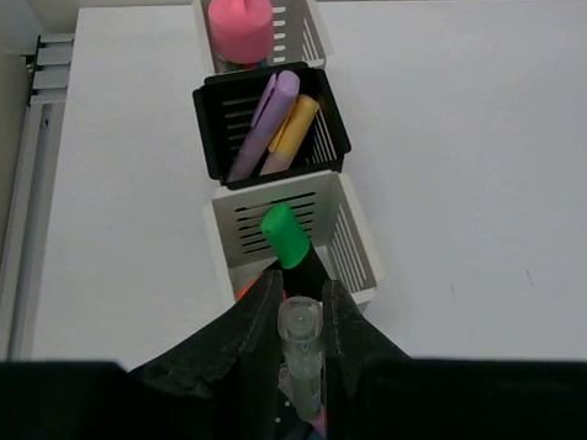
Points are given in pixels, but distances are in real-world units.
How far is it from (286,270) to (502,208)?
208 millimetres

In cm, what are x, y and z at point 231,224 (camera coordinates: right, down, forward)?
(-3.9, 0.3, 30.6)

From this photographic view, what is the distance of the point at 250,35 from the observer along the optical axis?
0.315 meters

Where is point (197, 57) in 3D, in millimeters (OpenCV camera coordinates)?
(-89, -153, 465)

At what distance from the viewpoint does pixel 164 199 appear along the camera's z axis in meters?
0.395

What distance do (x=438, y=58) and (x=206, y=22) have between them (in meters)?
0.241

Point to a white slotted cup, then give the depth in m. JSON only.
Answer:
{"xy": [347, 249], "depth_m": 0.302}

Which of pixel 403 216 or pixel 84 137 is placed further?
pixel 84 137

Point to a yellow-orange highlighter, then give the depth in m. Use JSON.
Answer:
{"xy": [294, 131], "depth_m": 0.329}

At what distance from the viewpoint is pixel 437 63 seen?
1.537 ft

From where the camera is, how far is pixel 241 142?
36.9 cm

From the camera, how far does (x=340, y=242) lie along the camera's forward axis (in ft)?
1.028

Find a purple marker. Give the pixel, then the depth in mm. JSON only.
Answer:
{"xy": [266, 120], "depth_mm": 324}

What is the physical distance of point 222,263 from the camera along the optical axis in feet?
0.839

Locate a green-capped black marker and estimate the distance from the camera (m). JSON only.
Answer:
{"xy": [286, 237], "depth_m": 0.289}

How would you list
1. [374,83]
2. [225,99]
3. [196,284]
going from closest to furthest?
[225,99]
[196,284]
[374,83]

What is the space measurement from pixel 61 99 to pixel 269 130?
24.1 cm

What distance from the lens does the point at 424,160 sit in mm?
416

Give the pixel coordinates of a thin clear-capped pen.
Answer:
(300,348)

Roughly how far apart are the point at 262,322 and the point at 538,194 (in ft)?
1.218

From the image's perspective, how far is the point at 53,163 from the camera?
43.1 cm

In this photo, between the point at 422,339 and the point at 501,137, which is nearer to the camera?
the point at 422,339

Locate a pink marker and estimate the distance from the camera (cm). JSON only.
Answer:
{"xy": [242, 21], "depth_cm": 30.9}
